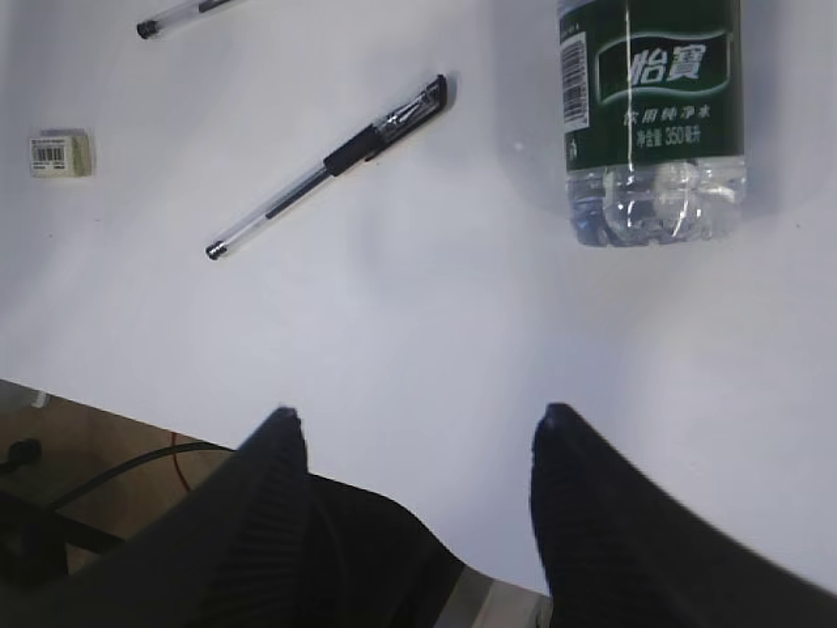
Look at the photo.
axial distance tip to the pen at [425, 105]	19.0 cm
end effector centering move for the pen at [425, 105]	0.8 cm right; 3.0 cm up
